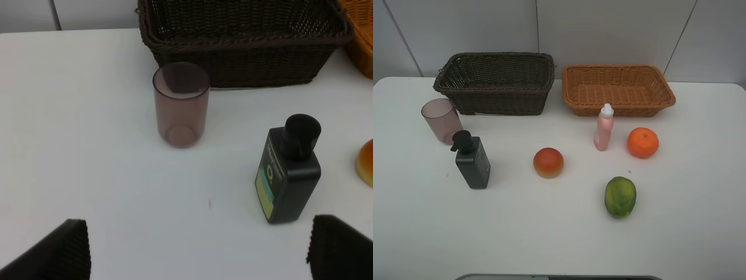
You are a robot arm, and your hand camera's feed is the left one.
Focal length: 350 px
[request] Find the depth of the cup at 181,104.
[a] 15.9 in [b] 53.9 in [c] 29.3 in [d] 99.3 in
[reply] [a] 15.9 in
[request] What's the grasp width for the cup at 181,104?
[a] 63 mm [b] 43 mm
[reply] [a] 63 mm
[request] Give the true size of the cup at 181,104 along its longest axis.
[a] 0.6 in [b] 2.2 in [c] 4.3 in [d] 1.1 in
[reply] [c] 4.3 in
